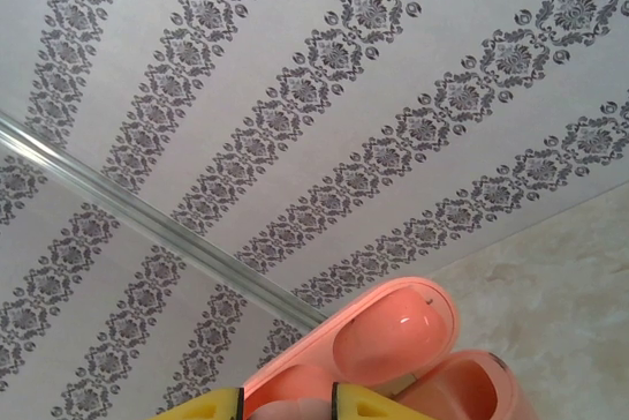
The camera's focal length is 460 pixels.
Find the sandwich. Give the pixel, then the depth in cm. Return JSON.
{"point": null, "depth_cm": null}

